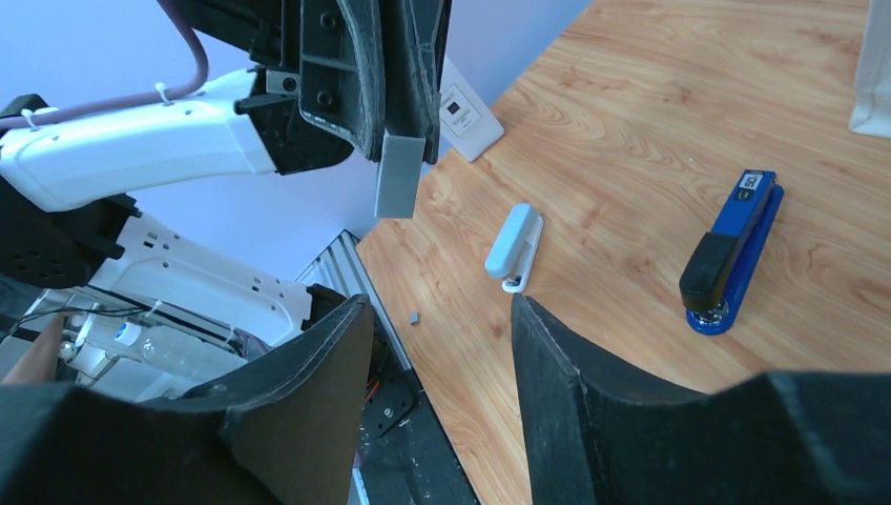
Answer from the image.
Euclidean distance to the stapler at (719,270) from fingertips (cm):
29.9
